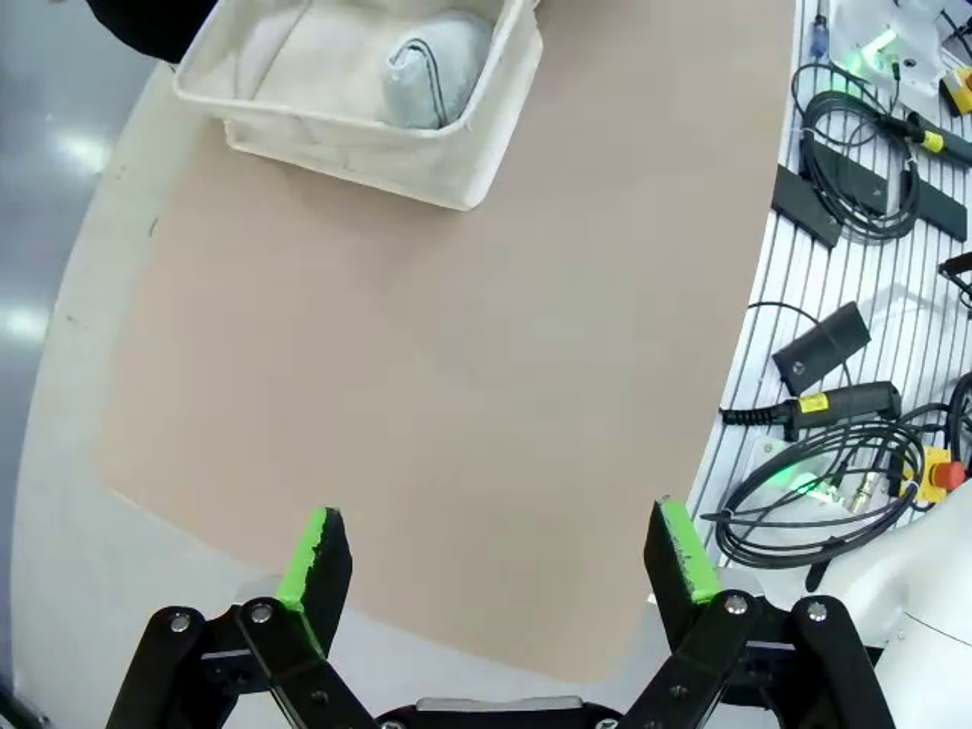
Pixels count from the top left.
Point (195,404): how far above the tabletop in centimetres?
0.0 cm.
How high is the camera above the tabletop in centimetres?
48.1 cm.
